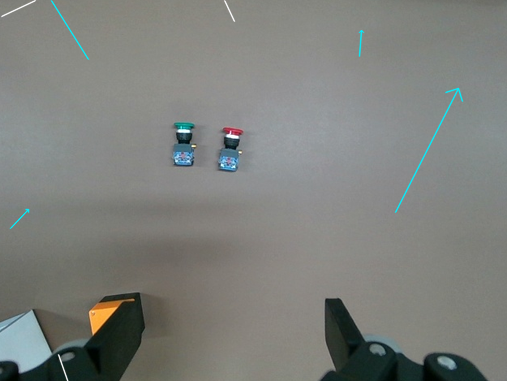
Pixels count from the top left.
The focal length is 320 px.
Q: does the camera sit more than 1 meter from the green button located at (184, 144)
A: no
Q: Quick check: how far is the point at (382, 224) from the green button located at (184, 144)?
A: about 0.418 meters
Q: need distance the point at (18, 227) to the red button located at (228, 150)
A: about 0.437 meters
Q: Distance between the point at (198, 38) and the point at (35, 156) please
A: about 0.382 meters
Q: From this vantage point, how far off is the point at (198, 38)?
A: about 0.584 meters
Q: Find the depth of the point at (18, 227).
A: about 0.601 meters
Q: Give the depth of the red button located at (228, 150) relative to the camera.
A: about 0.577 meters
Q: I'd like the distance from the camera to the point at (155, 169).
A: about 0.603 meters
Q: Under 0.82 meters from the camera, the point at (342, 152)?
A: yes
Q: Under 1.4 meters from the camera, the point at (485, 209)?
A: yes
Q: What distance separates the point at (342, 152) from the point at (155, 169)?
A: about 0.365 meters
